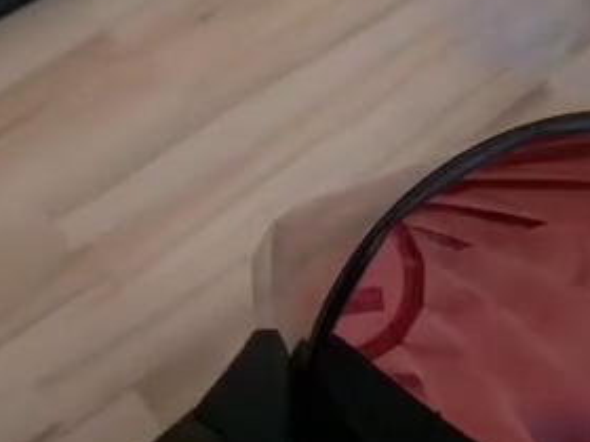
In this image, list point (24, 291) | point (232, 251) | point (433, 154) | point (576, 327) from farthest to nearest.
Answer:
1. point (433, 154)
2. point (232, 251)
3. point (24, 291)
4. point (576, 327)

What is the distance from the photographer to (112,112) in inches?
17.83

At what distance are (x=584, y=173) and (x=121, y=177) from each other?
360 millimetres

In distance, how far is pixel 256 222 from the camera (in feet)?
1.58

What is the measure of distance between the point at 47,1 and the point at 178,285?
0.21 metres

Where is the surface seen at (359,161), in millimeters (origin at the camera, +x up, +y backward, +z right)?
(44, -520, 46)

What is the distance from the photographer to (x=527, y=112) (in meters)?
0.58

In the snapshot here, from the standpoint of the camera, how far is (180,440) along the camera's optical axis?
0.07 m

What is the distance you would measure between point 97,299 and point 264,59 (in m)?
0.21

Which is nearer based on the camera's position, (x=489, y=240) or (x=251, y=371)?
(x=251, y=371)

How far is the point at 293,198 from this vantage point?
0.49 m

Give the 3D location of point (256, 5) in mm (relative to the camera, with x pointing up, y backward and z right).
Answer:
(158, -506, -30)

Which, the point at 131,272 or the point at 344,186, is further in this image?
the point at 344,186

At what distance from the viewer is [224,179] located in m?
0.48

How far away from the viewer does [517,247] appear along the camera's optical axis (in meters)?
0.14

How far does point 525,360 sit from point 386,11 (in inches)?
17.86

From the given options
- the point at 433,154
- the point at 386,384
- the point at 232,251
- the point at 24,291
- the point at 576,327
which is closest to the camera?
the point at 386,384

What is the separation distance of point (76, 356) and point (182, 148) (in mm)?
157

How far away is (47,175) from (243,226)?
13.6 centimetres

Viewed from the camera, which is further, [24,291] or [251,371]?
[24,291]

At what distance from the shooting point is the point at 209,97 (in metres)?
0.48

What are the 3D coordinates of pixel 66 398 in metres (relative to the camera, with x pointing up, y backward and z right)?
(-0.114, -0.419, -0.146)

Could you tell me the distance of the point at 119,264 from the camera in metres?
0.44
